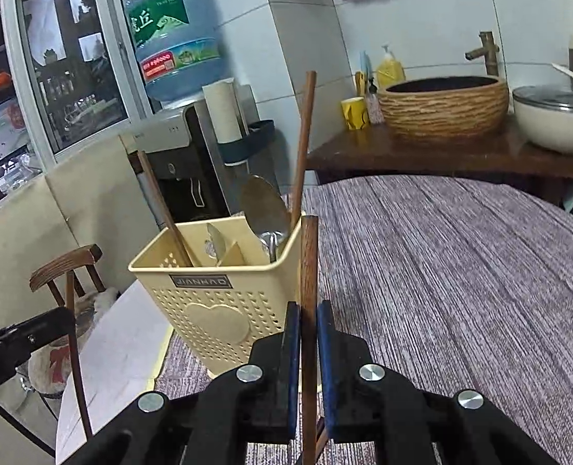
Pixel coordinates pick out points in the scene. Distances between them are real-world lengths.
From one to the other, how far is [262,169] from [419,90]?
575 millimetres

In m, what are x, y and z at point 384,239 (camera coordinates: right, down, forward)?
(0.141, 0.011, 0.446)

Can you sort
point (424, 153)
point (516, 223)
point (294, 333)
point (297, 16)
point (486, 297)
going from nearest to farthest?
point (294, 333), point (486, 297), point (516, 223), point (424, 153), point (297, 16)

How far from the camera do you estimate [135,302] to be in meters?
0.479

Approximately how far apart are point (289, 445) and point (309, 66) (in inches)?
38.82

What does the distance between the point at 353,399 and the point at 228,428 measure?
32 mm

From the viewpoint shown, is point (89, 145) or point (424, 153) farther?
point (89, 145)

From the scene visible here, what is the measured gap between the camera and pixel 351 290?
37.7 cm

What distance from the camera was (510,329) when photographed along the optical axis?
249mm

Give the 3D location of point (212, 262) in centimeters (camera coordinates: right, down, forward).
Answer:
(-7.1, 2.9, 29.8)

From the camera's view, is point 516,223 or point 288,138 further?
point 288,138

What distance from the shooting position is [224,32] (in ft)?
2.876

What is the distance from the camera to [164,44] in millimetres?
749

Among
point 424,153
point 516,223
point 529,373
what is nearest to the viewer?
point 529,373

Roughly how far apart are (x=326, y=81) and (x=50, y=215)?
39.23 inches

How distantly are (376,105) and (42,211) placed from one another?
113.3 centimetres

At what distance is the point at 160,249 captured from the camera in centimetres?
27.8

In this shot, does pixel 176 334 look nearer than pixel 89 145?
Yes

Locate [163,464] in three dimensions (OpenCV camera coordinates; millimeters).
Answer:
(-30, 54, 56)

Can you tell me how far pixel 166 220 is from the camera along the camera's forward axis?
284mm

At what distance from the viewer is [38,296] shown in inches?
28.84

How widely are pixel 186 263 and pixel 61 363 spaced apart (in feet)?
1.779

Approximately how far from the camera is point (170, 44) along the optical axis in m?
0.752
